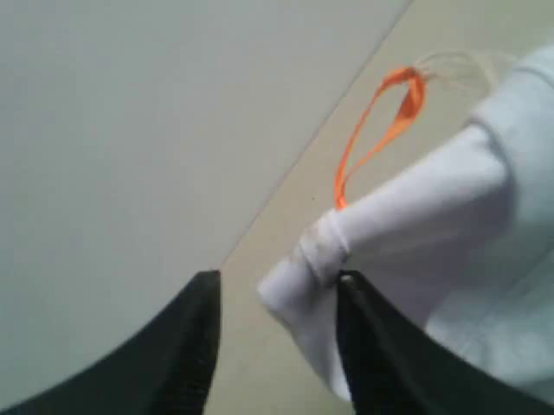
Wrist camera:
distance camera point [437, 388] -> 6.5 cm.
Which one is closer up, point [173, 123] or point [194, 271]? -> Point [173, 123].
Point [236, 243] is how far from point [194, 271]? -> 5.1 cm.
